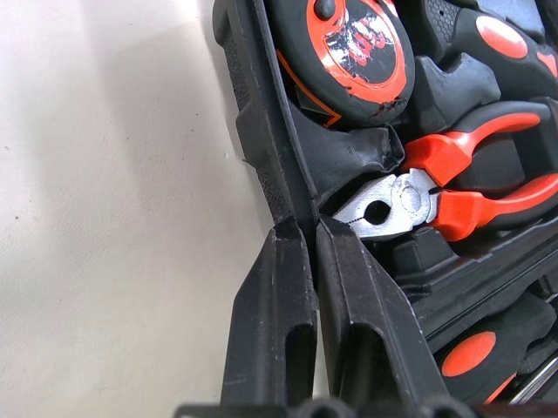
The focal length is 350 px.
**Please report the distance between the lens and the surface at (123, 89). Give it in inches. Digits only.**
4.5

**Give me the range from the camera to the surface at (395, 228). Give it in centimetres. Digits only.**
11.4

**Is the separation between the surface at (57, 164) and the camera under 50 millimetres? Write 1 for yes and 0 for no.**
0

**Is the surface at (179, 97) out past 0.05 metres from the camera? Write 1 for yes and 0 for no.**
1

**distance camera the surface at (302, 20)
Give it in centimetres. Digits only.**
9.8

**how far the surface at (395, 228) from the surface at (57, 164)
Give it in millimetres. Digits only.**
108

